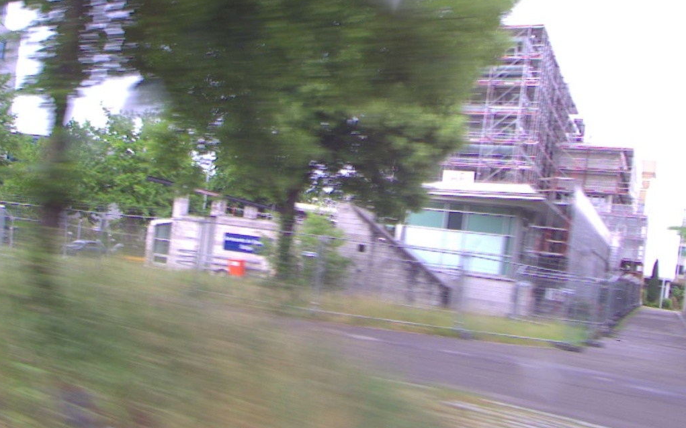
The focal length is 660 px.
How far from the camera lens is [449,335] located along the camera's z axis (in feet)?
51.4

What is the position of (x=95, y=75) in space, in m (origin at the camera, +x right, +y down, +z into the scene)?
(-2.88, -1.54, 7.81)

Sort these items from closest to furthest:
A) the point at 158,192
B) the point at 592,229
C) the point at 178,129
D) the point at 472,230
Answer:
the point at 178,129, the point at 472,230, the point at 592,229, the point at 158,192

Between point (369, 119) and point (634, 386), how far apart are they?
6887mm

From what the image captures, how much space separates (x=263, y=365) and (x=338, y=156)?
1325 centimetres

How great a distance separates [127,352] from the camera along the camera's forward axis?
431 centimetres

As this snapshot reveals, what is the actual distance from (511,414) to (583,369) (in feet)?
18.8

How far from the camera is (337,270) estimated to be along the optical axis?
86.2 ft

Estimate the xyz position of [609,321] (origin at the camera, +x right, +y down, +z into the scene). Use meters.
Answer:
(11.64, 4.56, 28.94)

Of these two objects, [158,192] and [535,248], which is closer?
[535,248]

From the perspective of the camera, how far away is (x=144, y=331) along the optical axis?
524 centimetres

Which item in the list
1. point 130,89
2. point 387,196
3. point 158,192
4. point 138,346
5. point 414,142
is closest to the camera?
point 138,346

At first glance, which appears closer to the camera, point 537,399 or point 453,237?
point 537,399

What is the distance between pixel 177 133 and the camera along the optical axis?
17.6m

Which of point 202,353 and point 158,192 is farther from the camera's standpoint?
point 158,192

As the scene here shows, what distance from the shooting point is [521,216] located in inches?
1133

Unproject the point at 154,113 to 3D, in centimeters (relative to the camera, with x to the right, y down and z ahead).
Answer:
(-192, -98, 682)

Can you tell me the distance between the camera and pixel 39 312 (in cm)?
446

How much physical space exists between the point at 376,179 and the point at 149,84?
43.8 feet

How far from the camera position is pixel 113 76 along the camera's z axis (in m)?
6.56

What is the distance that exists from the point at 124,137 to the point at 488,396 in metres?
41.4

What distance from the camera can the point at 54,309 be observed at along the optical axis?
16.0 feet

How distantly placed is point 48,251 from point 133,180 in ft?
133
